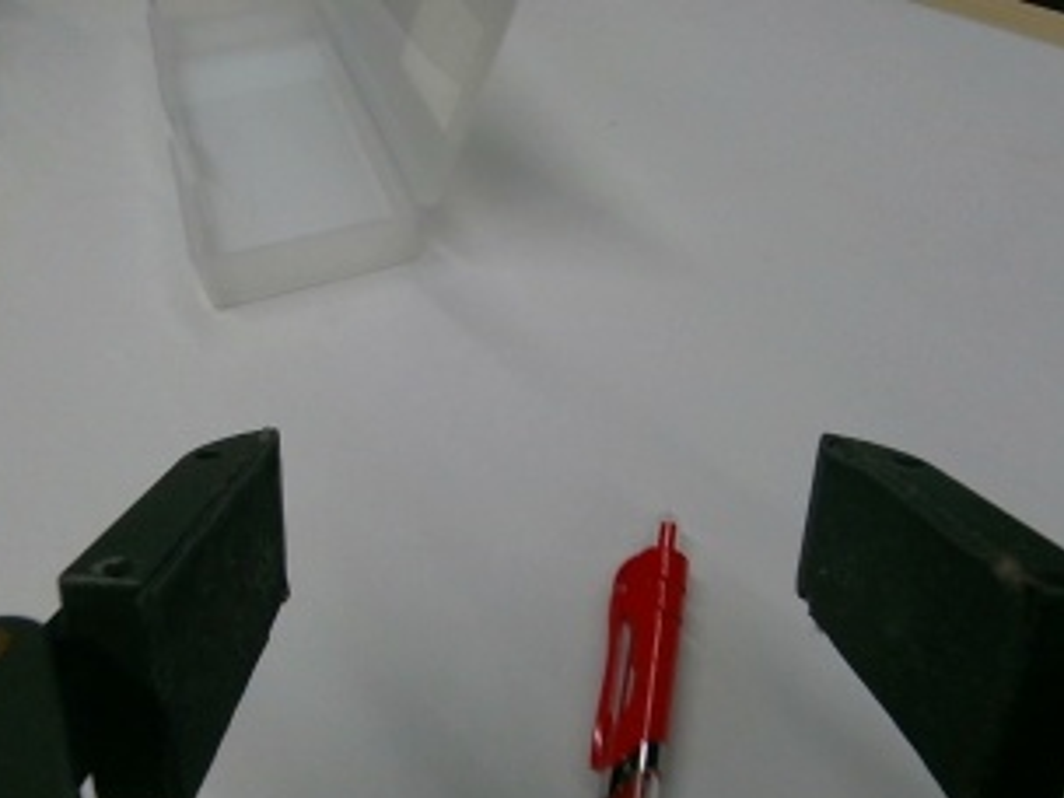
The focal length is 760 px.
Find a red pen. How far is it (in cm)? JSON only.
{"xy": [642, 659], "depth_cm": 15.9}
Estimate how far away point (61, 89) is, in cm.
33.3
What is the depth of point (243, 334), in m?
0.235
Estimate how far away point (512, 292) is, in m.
0.243
